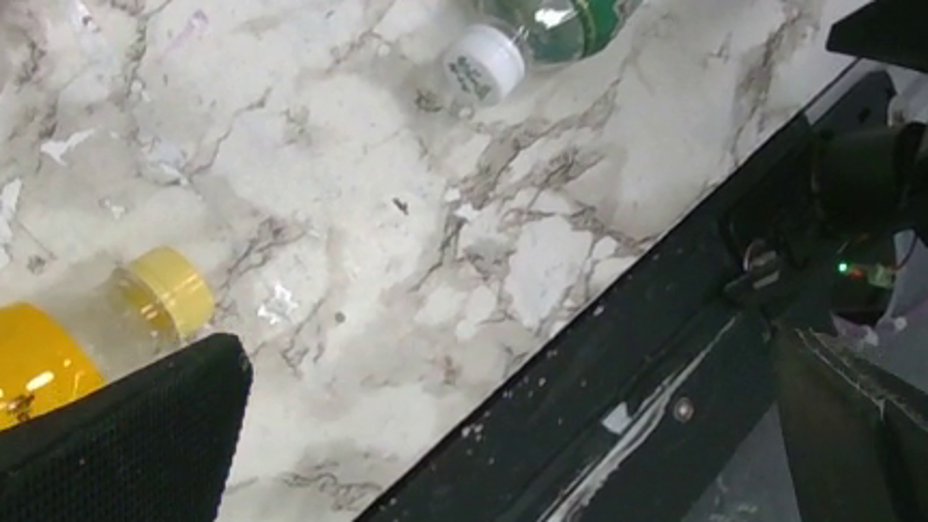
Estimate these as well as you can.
<question>Would a robot be mistaken if it reported that the yellow bottle @ (31, 357) appears right of the marble in the camera image?</question>
<answer>yes</answer>
<question>Assuming x increases rightward, does the marble have a smaller x-coordinate than the image's centre pixel?</question>
<answer>yes</answer>
<question>If the photo were read like a map with north at the top, which of the marble or the yellow bottle @ (31, 357) would be further north?</question>
<answer>the marble</answer>
<question>If you rotated this photo by 180 degrees, would the yellow bottle @ (31, 357) be the lower of the two, compared with the marble?</question>
<answer>no</answer>
